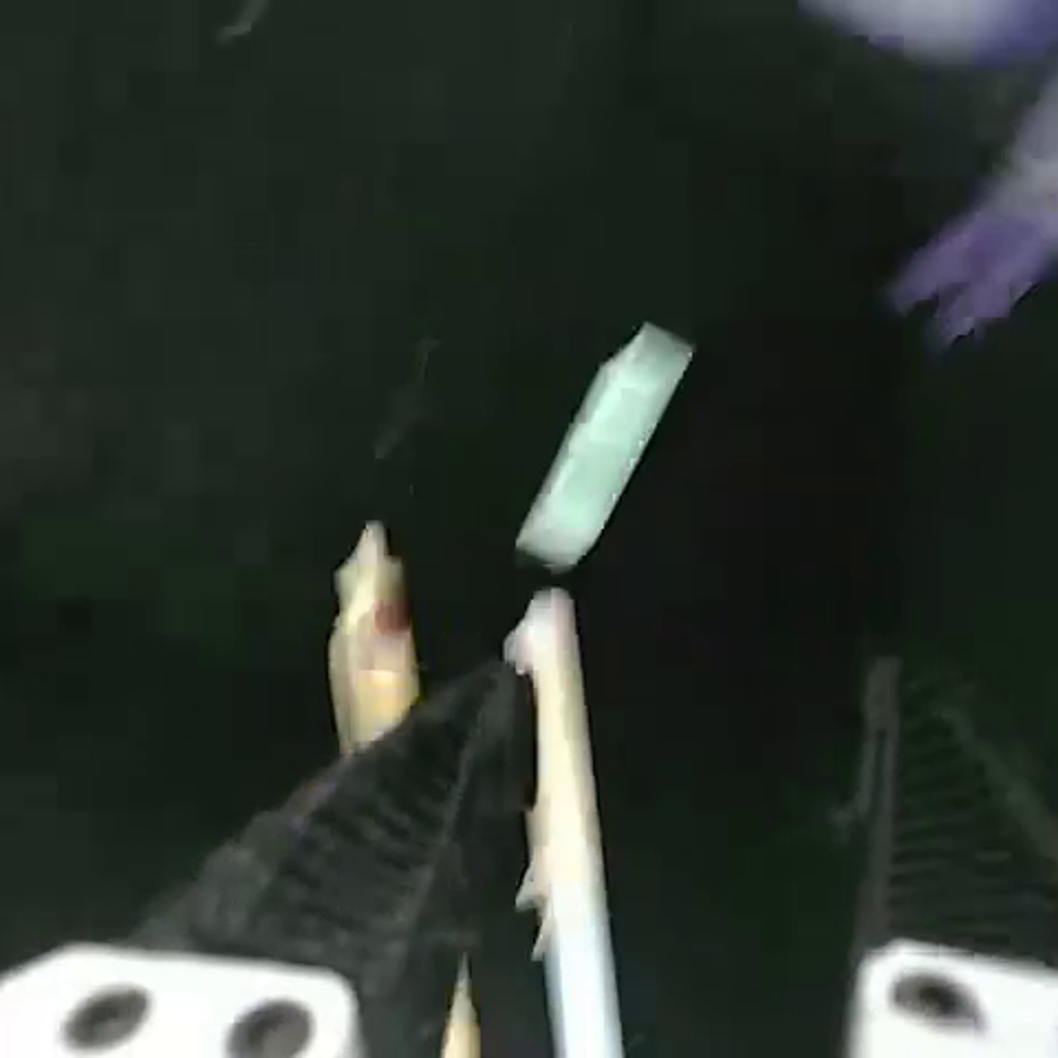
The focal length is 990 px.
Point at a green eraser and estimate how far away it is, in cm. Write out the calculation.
Position in the image: (602, 444)
Edge pixels: (542, 564), (663, 329)
Span in pixels = sqrt((663 - 542)^2 + (564 - 329)^2) = 264 px
True span: about 7.1 cm
Distance from the camera = focal length * true span / span in pixels = 990 * 7.1 / 264 = 26.6 cm
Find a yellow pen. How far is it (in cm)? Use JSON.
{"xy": [369, 642], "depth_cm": 23.9}
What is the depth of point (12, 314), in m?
0.239
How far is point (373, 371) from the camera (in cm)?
25.2
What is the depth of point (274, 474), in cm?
24.5
